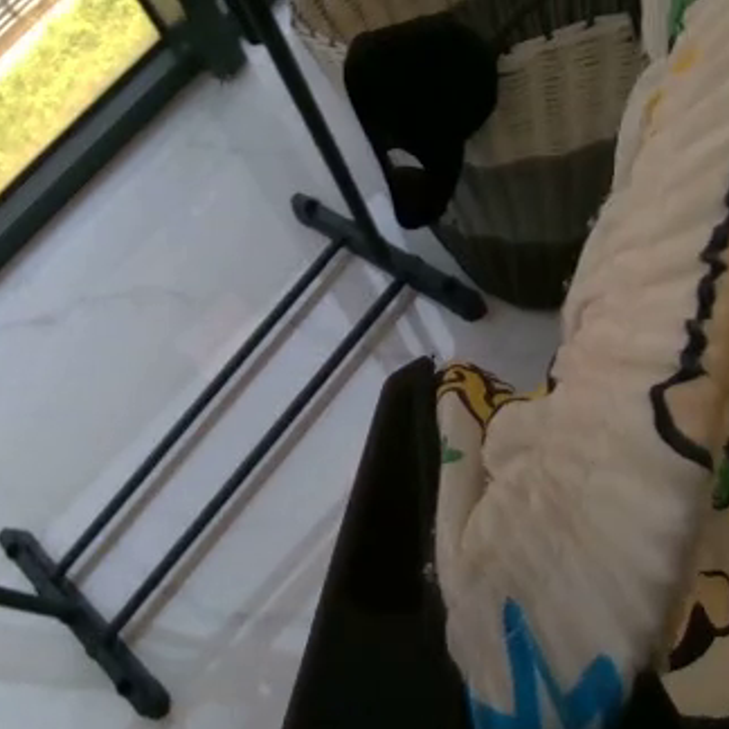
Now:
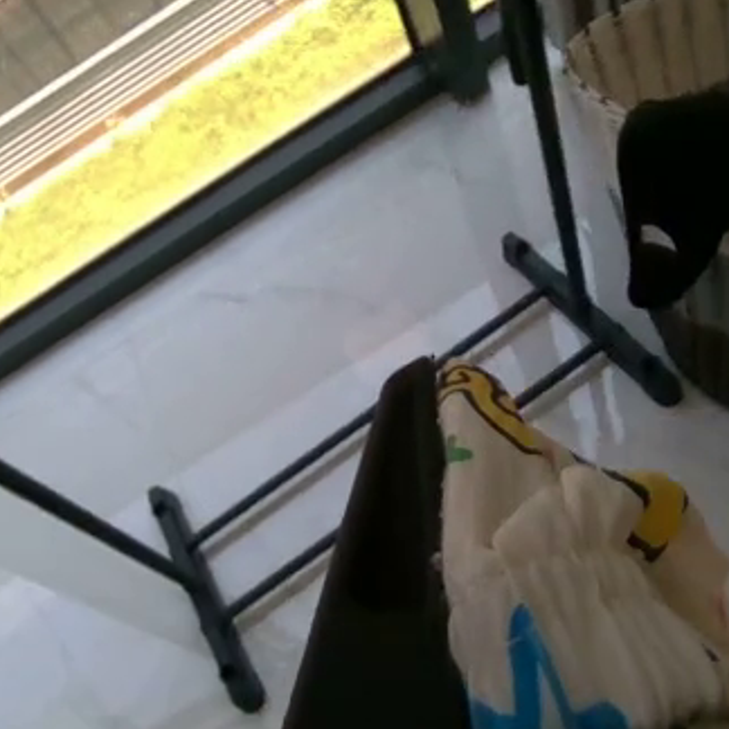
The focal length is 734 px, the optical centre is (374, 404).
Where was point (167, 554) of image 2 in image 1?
[34, 592]
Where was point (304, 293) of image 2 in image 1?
[113, 299]
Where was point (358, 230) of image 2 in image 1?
[152, 225]
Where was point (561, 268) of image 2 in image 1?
[348, 216]
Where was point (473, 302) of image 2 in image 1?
[284, 268]
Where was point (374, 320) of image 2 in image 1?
[188, 309]
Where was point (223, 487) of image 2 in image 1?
[76, 510]
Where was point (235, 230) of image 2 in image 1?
[25, 253]
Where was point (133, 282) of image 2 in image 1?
out of view
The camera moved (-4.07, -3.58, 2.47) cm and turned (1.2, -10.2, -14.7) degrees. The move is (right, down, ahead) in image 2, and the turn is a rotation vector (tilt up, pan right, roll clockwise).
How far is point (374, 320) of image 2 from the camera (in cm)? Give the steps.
In image 1: (188, 309)
Lens distortion: small
Corrected for the turn = (188, 309) rotated by (-1.2, 10.2, 14.7) degrees = (348, 300)
Disparity in x = 348 − 374 = -26 px
Pixels from centre = 348 − 374 = -26 px
Depth = (focal length × move right − pixels from centre × move ahead) / disparity = (734 × (-4.07) − (-26) × 2.47) / (-26) = (-2987.38 − (-64.22)) / (-26) = -2923.16 / (-26) = 112.4 cm
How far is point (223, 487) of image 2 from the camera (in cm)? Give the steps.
In image 1: (76, 510)
Lens distortion: small
Corrected for the turn = (76, 510) rotated by (-1.2, 10.2, 14.7) degrees = (200, 460)
Disparity in y = 460 − 487 = -27 px
Pixels from centre = 460 − 404 = 56 px
Depth = (focal length × move down − pixels from centre × move ahead) / disparity = (734 × (-3.58) − 56 × 2.47) / (-27) = (-2627.72 − 138.32) / (-27) = -2766.04 / (-27) = 102.4 cm
